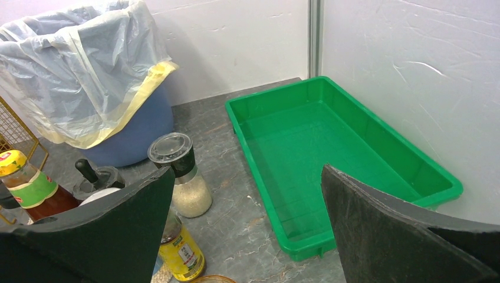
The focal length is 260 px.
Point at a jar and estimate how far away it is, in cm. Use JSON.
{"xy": [171, 152], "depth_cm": 34.1}
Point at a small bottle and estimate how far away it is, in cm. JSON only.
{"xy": [40, 196], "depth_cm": 30.5}
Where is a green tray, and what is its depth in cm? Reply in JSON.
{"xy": [306, 128], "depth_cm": 54.8}
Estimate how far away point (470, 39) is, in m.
0.293
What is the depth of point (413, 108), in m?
0.402
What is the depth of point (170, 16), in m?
0.586
